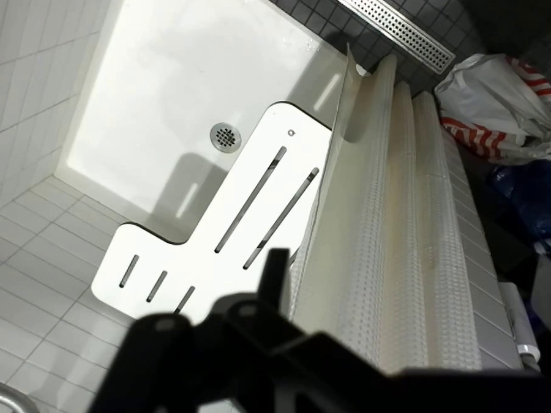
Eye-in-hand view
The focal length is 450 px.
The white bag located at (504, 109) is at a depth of 55.1 in.
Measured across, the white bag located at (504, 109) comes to 12.2 in.
